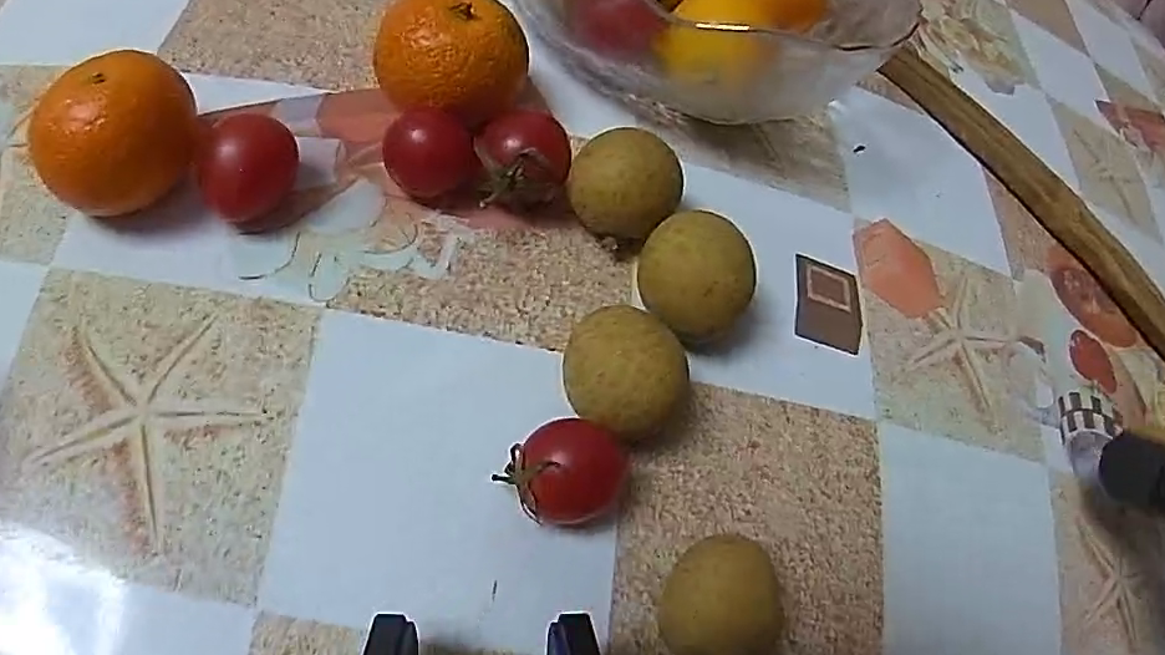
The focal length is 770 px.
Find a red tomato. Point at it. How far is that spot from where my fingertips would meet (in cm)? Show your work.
Where the fingertips would meet: pixel (481, 639), depth ~ 13.1 cm
Red tomato: pixel (569, 468), depth ~ 13.7 cm
Forward = object depth - fingertip depth = 13.7 - 13.1 = 0.6 cm
Right of the fingertips ~ 1.6 cm
Down from the fingertips ~ -2.9 cm
Straight-line distance = sqrt(forward**2 + right**2 + down**2) = sqrt(0.6**2 + 1.6**2 + (-2.9)**2) = 3.4 cm
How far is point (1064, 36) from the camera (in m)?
0.274
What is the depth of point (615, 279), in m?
0.172
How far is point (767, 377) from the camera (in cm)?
16.9
